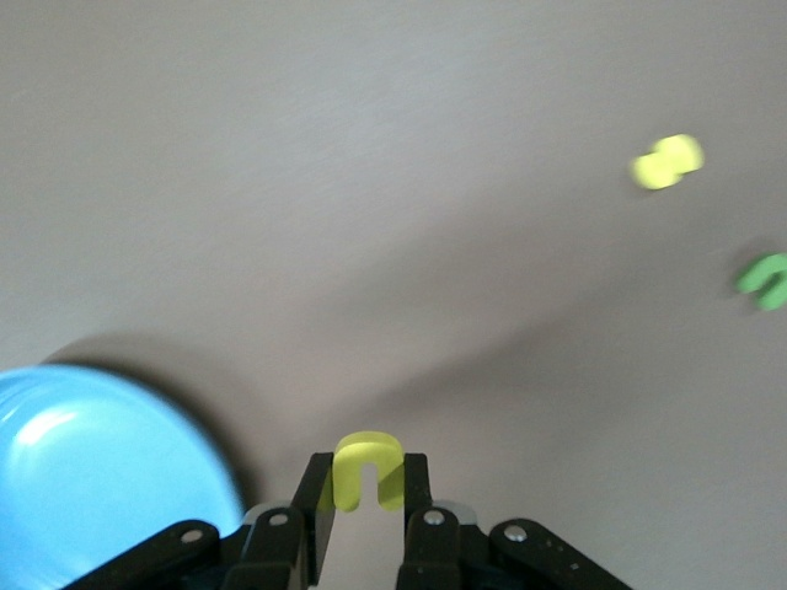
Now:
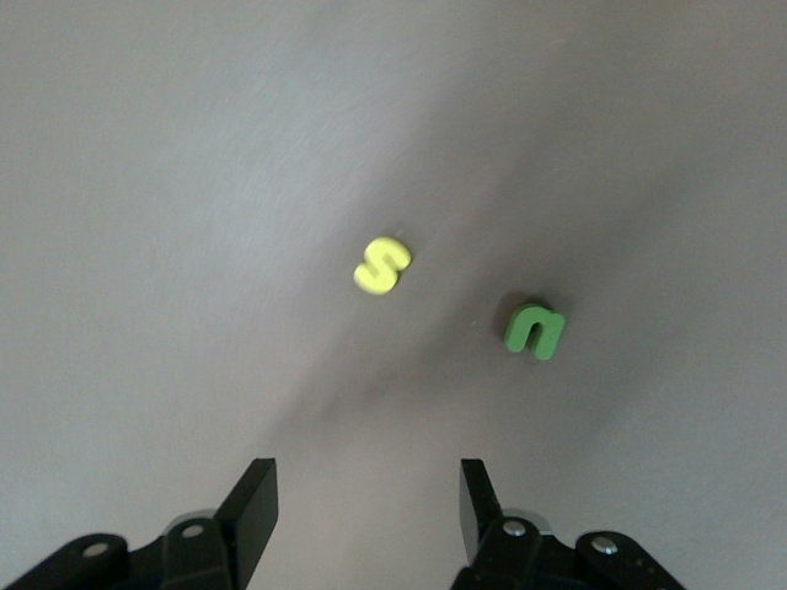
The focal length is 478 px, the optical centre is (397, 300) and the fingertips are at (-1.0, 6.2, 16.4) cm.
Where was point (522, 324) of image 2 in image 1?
[765, 267]
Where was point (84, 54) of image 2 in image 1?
out of view
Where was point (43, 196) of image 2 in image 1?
out of view
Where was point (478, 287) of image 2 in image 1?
[741, 218]
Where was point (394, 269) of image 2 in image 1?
[676, 171]
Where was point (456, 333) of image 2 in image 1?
[696, 254]
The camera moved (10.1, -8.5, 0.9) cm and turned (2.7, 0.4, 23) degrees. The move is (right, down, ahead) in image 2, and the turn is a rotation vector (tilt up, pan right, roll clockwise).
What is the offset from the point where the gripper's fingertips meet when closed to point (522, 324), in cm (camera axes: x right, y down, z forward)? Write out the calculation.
Same point in image 1: (765, 267)
Lens distortion: small
Corrected for the turn = (765, 267) rotated by (-2.7, -0.4, -23) degrees = (719, 151)
Shift in x = 719 - 522 = 197 px
Pixels from centre = 719 - 397 = 322 px
Depth = (focal length * move right - pixels from centre * move ahead) / shift = (478 * 10.1 - 322 * 0.9) / 197 = (4827.8 - 289.8) / 197 = 4538 / 197 = 23.0 cm
Right of the camera = (x - centre x) * depth / focal length = (522 - 397) * 23.0 / 478 = 6.0 cm
Down from the camera = (y - centre y) * depth / focal length = (324 - 300) * 23.0 / 478 = 1.2 cm
Offset = (right, down, depth) - fingertips = (6.0, 1.2, 23.0) - (-1.0, 6.2, 16.4) = (7.0, -5.0, 6.6) cm
Between the fingers? no
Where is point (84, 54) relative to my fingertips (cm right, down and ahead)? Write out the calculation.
Same point in image 1: out of view, so can't triangulate
Depth: about 20.0 cm
Right of the camera: about -13.3 cm
Down from the camera: about -10.4 cm
Offset = (right, down, depth) - fingertips = (-13.3, -10.4, 20.0) - (-1.0, 6.2, 16.4) = (-12.3, -16.6, 3.6) cm
Between the fingers? no
